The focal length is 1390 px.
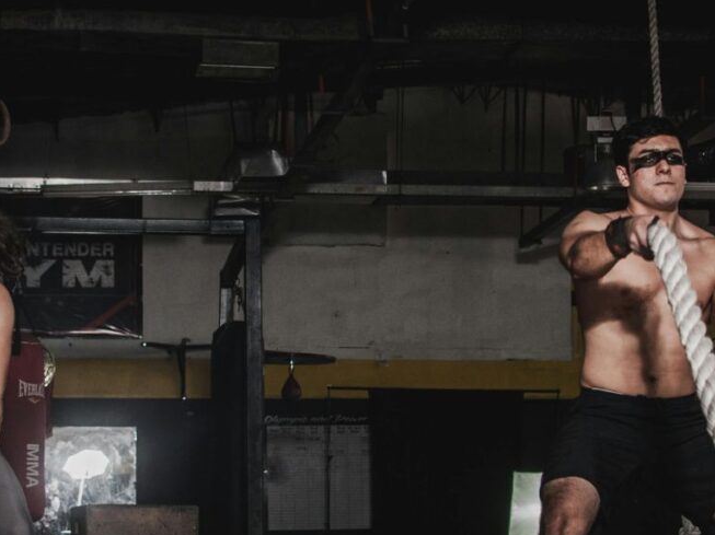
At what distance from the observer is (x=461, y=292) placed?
1218 centimetres

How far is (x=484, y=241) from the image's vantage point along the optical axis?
12234mm

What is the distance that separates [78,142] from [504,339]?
4.02 m

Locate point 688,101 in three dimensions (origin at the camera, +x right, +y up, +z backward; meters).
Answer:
(2.13, 1.07, -9.01)

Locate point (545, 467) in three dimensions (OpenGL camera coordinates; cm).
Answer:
(49, -52, -362)

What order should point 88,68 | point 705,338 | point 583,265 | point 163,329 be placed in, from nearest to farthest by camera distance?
point 705,338
point 583,265
point 88,68
point 163,329

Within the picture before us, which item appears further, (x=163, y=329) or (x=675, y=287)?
(x=163, y=329)

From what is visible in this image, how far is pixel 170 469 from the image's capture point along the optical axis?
39.0 feet

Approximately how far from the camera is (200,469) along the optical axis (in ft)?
38.9

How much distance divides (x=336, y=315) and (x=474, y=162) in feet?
5.89

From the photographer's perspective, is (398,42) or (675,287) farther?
(398,42)

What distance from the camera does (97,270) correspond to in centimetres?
1167

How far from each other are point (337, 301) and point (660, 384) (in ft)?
27.6

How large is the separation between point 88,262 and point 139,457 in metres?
1.74

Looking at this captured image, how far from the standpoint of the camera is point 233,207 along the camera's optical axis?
8.34 metres

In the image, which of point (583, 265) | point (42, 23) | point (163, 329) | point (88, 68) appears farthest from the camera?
point (163, 329)

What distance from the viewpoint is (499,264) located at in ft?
40.1

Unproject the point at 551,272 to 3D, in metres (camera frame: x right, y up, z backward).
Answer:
(1.72, -0.05, -12.34)

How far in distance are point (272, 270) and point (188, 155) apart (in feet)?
3.96

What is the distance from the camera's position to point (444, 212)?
40.1ft

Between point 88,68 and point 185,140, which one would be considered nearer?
point 88,68

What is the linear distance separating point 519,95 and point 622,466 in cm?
906

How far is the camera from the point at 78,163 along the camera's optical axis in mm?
11622
